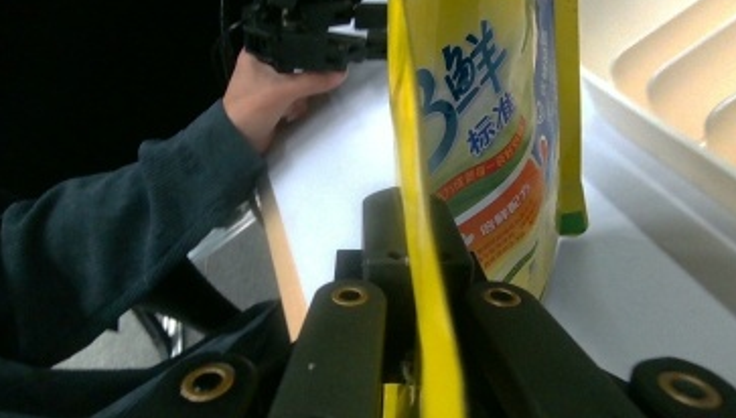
From the viewpoint, the spot at column 617, row 214 is farther than the spot at column 329, row 317 by approximately 161 millimeters.
From the viewpoint of this photo, the ribbed tray at column 708, row 96 is 209 millimeters away.
Seen from the camera, the spot at column 359, row 203 lies further off than the spot at column 540, row 354 by about 271 millimeters.
The scene depth at the spot at column 280, row 49 is 343 millimeters.
Given the spot at column 138, row 274 and the spot at column 672, row 161, the farther one from the lens is the spot at column 138, row 274.
